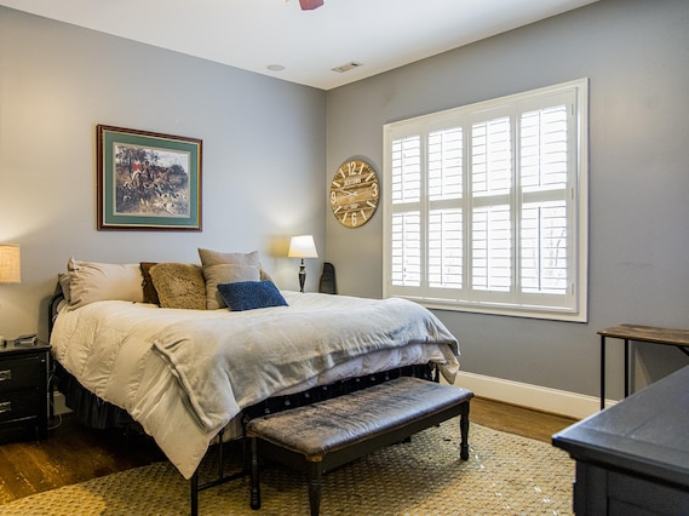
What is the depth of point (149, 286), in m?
3.777
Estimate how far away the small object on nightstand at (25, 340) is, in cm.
339.6
